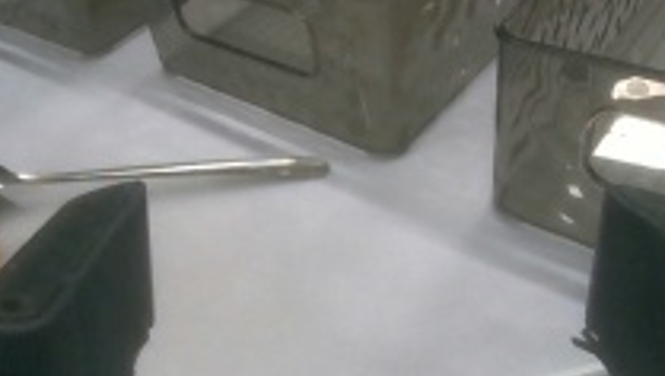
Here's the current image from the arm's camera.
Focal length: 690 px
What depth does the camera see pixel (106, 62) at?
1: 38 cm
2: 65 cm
1
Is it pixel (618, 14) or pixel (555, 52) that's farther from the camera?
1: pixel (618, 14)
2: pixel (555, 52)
1
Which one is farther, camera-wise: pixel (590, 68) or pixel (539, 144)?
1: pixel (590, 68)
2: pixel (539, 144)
2
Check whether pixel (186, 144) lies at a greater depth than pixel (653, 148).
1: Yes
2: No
1
